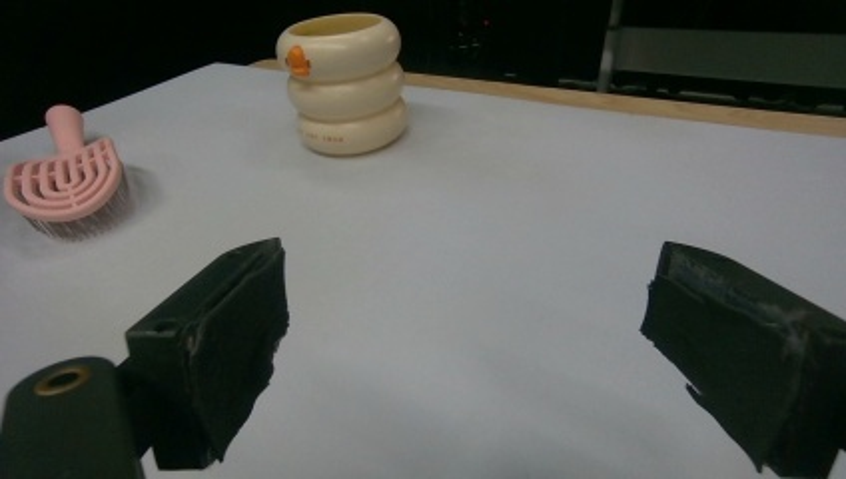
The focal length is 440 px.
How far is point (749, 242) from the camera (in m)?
0.252
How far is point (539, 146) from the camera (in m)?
0.366
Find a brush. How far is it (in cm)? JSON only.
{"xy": [68, 180], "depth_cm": 32.1}
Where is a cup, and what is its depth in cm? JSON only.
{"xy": [342, 82], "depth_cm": 34.0}
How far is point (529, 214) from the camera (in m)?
0.292
